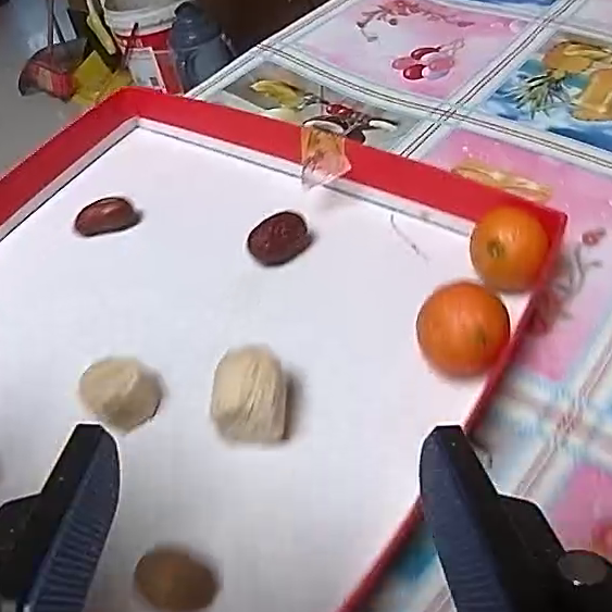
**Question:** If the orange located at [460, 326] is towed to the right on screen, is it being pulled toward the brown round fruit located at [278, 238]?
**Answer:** No.

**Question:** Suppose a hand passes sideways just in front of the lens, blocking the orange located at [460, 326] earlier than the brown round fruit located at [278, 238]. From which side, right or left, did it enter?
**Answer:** Right.

